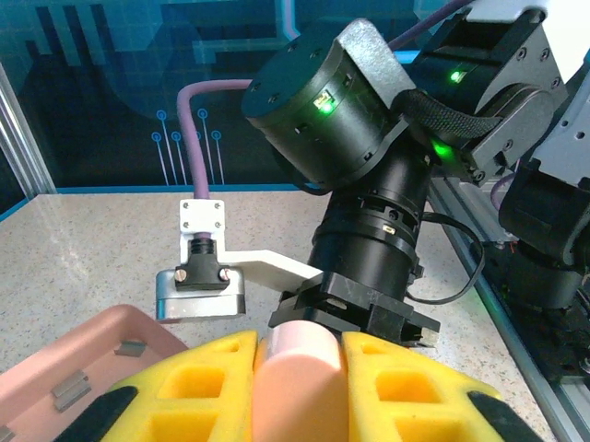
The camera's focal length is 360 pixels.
Question: The surface at (560, 65) and the shallow salmon-pink tray at (92, 324): which of them is farther from the lens?
Answer: The shallow salmon-pink tray at (92, 324).

Question: The surface at (569, 378) and the surface at (117, 261): which of them is farther from the lens?
Answer: The surface at (117, 261).

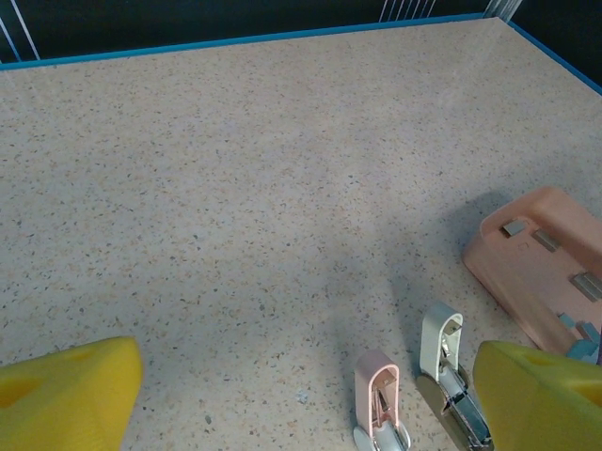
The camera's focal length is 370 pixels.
Question: The small pink-and-white open stapler at (381, 402) and the surface at (480, 195): which of them is farther from the lens?
Answer: The surface at (480, 195).

Question: The surface at (506, 318) and the surface at (307, 157): which of them is farther from the lens?
Answer: The surface at (307, 157).

